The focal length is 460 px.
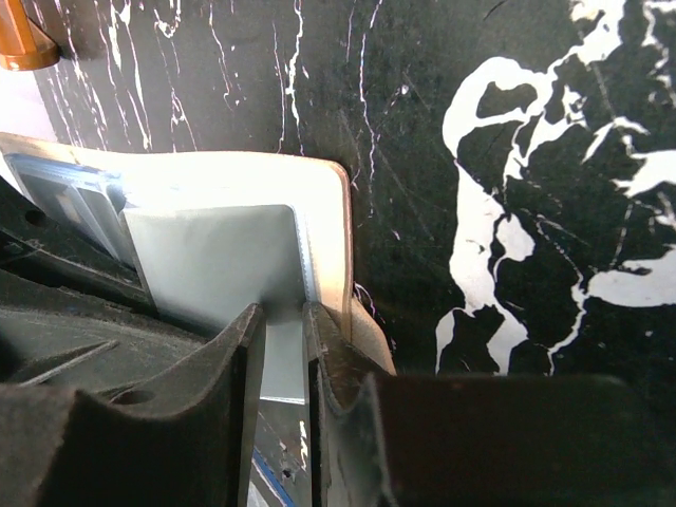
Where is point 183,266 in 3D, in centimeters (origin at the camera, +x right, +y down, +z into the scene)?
(-5.1, 0.4, 14.6)

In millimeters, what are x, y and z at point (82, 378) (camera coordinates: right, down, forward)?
(-90, 44, 154)

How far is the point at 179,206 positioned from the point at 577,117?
0.357 feet

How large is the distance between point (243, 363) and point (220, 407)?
2.5cm

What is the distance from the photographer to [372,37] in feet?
0.307

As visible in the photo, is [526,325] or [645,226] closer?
[645,226]

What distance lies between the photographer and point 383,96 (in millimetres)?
97

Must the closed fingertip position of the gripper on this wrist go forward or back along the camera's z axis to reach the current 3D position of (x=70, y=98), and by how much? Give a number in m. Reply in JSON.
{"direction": "forward", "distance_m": 0.220}

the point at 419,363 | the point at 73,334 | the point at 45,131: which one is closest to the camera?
the point at 419,363

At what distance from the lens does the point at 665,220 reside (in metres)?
0.066

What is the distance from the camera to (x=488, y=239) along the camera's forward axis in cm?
9.0

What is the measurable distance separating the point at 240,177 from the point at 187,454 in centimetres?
8.6

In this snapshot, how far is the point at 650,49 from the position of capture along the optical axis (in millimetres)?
60

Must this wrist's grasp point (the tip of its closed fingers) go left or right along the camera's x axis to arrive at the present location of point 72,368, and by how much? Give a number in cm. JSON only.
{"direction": "left", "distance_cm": 7.4}

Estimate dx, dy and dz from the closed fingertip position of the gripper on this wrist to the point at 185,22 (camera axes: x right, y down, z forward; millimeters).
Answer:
(-35, -99, 7)

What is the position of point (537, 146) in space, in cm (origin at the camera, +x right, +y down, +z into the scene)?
(3.2, -1.7, 7.6)

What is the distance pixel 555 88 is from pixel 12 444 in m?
0.078

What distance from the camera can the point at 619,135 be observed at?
6.6 centimetres

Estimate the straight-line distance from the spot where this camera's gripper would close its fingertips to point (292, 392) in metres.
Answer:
0.039

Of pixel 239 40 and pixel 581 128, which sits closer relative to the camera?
pixel 581 128

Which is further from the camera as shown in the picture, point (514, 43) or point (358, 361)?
point (358, 361)

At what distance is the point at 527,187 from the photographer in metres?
0.080

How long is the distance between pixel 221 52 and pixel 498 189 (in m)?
0.103

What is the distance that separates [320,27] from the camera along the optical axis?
0.104 m

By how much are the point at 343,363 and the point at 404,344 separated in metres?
0.038

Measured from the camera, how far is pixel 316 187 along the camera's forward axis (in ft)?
0.397

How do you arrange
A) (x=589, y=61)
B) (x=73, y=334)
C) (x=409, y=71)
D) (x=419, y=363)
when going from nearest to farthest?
(x=589, y=61), (x=409, y=71), (x=419, y=363), (x=73, y=334)
